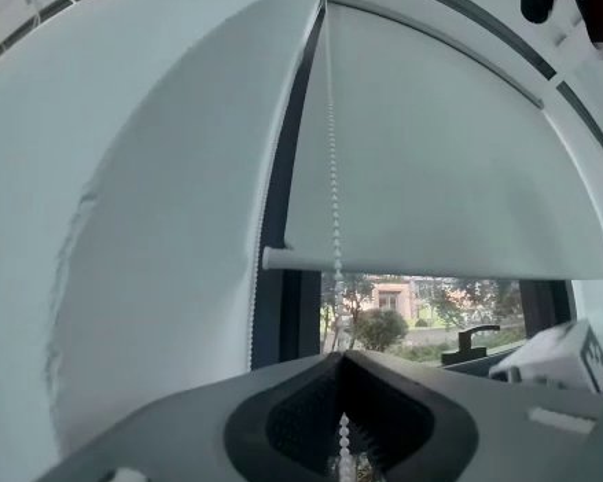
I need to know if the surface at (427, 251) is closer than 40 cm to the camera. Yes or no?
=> yes
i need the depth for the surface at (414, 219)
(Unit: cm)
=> 24.5 cm
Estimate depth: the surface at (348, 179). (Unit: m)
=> 0.263 m
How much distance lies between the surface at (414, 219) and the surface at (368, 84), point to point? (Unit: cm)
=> 28.8 cm
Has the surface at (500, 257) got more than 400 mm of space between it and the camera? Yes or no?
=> no
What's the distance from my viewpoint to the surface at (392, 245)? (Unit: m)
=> 0.234 m
